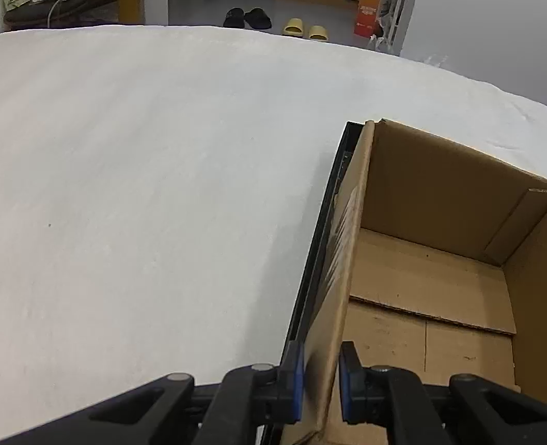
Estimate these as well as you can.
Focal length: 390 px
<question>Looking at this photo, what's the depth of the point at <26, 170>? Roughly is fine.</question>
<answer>0.32 metres</answer>
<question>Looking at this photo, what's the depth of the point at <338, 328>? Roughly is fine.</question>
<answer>0.12 metres</answer>
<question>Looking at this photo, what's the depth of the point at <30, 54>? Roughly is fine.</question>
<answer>0.54 metres</answer>
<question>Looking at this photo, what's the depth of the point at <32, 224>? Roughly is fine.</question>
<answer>0.27 metres</answer>
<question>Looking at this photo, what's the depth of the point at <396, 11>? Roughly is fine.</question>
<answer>1.37 metres</answer>
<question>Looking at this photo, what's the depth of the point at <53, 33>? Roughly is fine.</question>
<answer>0.61 metres</answer>
